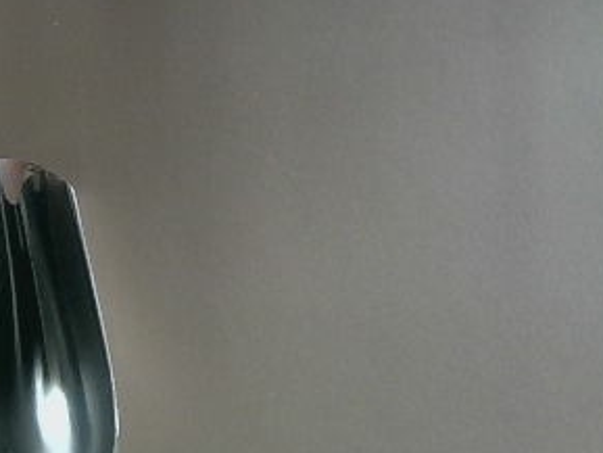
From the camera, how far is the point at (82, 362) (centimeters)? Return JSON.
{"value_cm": 32.7}

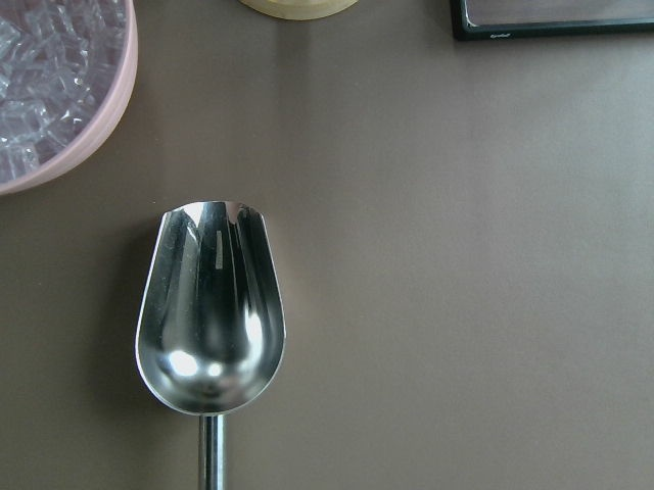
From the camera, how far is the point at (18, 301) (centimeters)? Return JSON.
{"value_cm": 34.3}

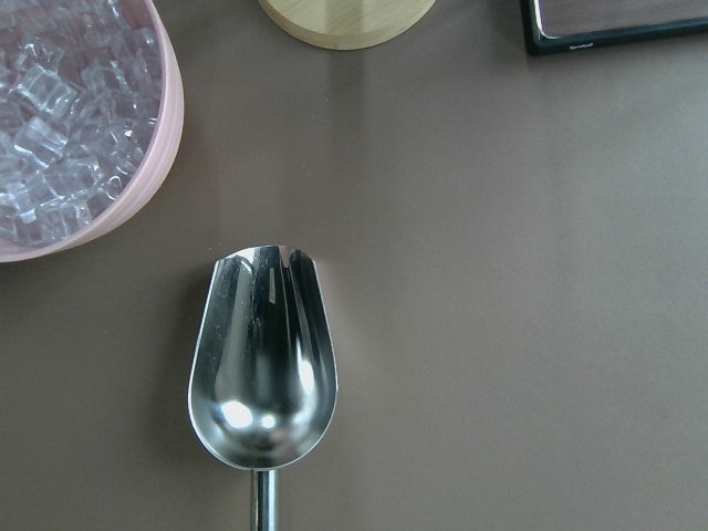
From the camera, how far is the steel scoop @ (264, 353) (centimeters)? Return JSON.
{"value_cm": 34.9}

